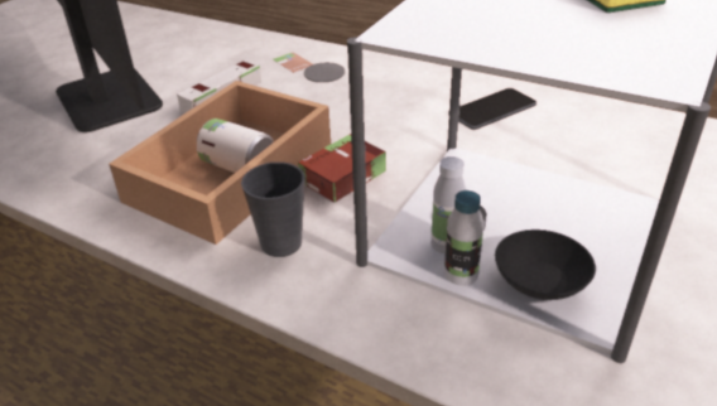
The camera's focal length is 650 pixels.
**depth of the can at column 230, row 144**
1005 millimeters.

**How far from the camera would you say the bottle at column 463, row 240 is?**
790 millimeters.

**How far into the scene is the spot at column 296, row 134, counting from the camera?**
1013 millimeters.

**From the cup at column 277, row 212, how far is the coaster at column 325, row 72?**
563 millimeters.

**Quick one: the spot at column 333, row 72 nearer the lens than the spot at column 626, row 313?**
Nope.

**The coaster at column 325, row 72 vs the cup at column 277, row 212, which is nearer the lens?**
The cup.

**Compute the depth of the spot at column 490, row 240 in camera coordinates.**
903 millimeters.

